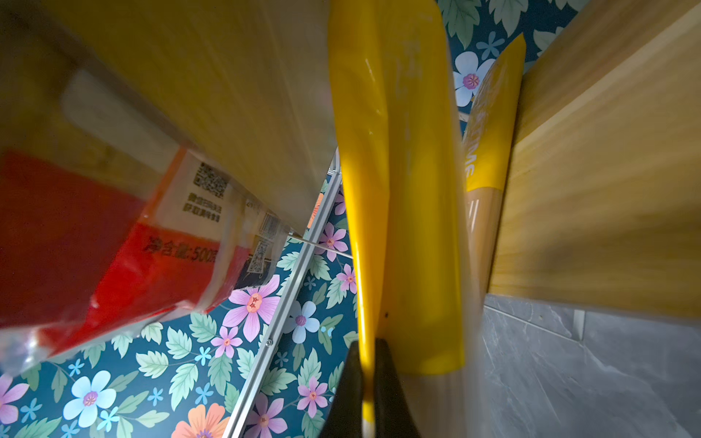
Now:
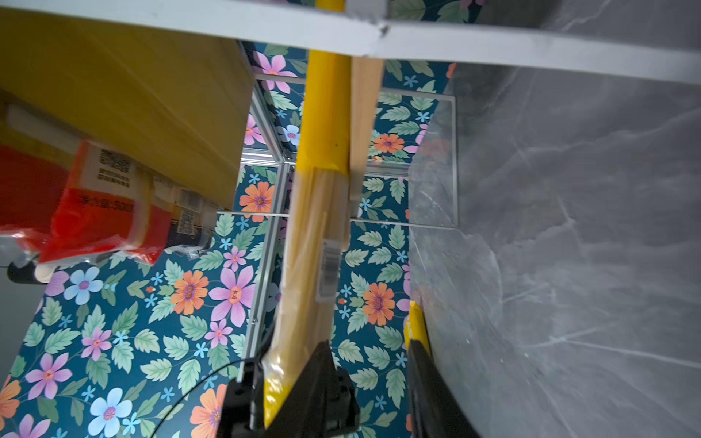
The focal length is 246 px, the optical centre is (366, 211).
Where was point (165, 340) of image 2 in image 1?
[170, 332]
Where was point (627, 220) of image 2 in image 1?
out of view
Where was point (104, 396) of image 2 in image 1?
[90, 377]
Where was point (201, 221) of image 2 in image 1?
[272, 251]
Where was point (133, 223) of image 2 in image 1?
[210, 279]
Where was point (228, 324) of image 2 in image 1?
[239, 334]
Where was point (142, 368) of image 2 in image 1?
[138, 357]
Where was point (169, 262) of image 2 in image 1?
hidden
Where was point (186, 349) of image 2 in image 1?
[188, 349]
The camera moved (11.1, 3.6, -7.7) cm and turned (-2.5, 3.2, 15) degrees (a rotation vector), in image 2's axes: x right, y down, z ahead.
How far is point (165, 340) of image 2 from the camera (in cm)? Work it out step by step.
Same point in image 1: (170, 332)
Lens distortion: small, but non-square pixels can throw off triangulation
Depth: about 61.4 cm
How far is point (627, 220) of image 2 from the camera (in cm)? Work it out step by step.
Same point in image 1: out of view, so can't triangulate
Depth: about 14.0 cm
